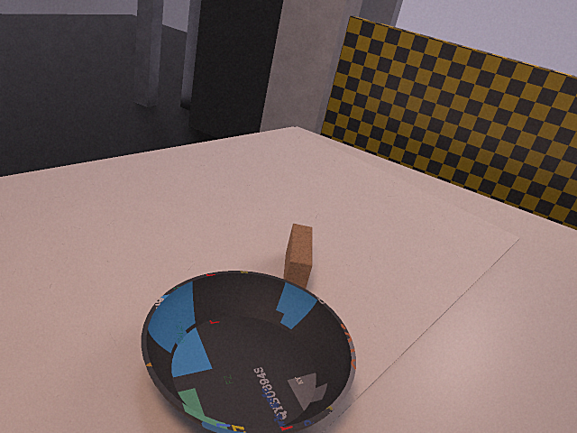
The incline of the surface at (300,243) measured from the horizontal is 0°.
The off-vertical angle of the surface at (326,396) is 34°.
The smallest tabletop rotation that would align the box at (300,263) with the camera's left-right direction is 87°.
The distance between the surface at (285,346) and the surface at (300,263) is 7 centimeters.
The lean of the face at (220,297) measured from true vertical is 34°.
